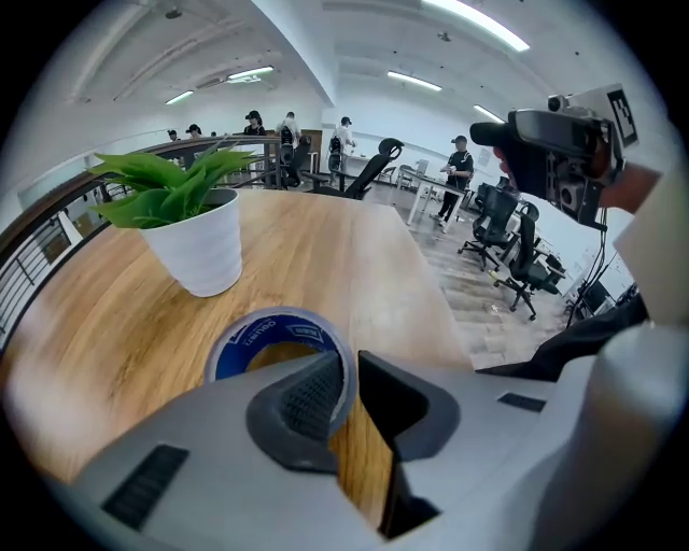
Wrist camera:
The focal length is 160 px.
- the white-potted plant/the spot at pixel 384,126 farther from lens: the spot at pixel 384,126
- the spot at pixel 404,163/the blue core farther from lens: the spot at pixel 404,163
- camera-to-spot at pixel 299,334 distance: 129mm
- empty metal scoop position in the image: not in this picture
- distance camera to the spot at pixel 299,164: 2151mm
